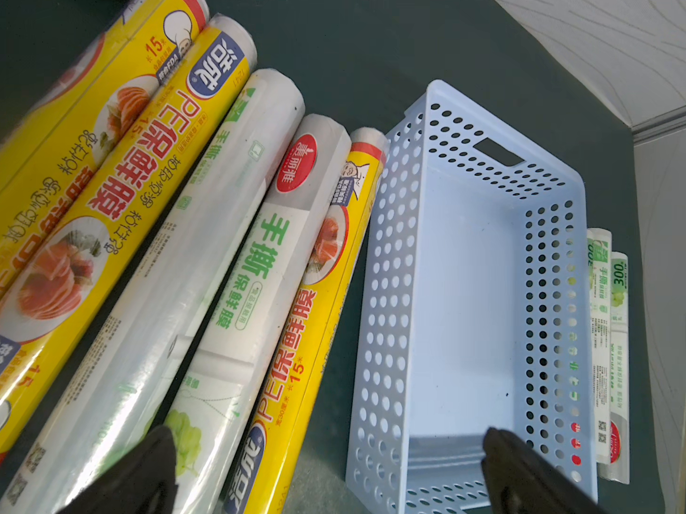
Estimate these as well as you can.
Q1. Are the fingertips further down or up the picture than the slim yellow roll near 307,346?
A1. Down.

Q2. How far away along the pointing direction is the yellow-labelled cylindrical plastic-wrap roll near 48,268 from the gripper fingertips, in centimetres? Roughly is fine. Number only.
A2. 9

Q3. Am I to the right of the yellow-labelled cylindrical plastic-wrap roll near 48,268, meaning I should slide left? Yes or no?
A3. Yes.

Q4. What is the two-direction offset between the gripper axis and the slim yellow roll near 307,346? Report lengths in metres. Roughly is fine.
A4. 0.02 left and 0.07 down

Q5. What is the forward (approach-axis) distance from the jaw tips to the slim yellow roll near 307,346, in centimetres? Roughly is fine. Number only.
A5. 12

